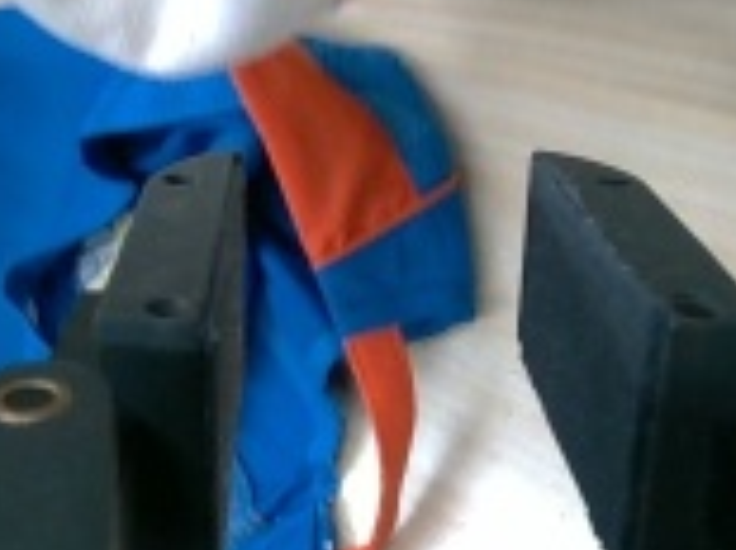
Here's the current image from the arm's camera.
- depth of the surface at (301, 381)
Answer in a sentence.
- The range from the camera to the surface at (301, 381) is 11 inches.
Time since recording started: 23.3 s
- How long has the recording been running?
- 23.3 seconds
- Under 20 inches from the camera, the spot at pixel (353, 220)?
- yes
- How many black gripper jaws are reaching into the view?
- Two
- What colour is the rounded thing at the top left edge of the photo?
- White
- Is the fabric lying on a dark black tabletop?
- No, the surface is pale
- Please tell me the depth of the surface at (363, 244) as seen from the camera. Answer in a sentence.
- The camera sees the surface at (363, 244) at a depth of 10 inches.
